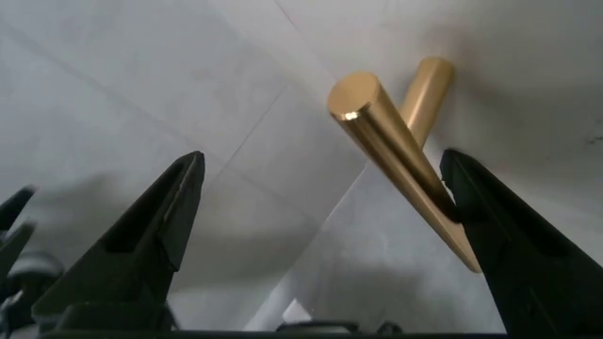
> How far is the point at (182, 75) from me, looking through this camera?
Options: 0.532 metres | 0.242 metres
0.532 metres
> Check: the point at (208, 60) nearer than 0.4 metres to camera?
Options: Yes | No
No
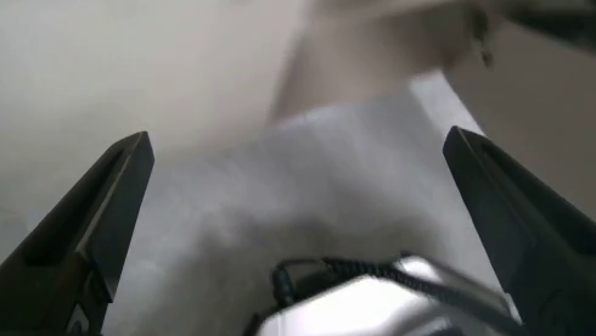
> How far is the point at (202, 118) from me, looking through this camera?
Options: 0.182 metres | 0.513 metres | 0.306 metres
0.513 metres
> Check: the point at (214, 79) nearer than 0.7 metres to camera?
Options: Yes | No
Yes
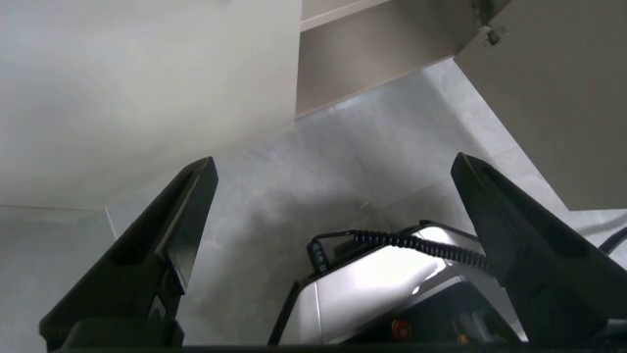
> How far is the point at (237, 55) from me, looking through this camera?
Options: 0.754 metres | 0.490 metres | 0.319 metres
0.319 metres
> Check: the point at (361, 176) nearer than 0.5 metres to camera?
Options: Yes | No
No
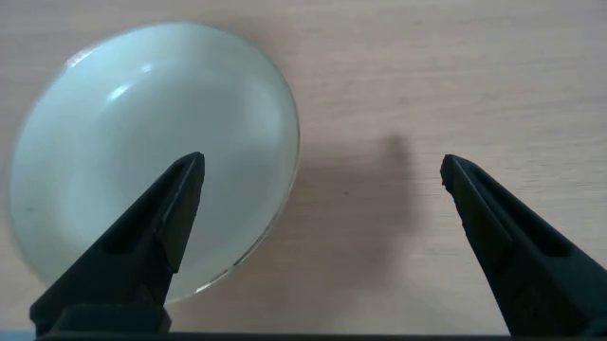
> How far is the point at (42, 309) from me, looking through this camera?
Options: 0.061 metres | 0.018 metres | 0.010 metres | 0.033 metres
0.061 metres
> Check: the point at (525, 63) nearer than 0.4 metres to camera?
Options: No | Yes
Yes
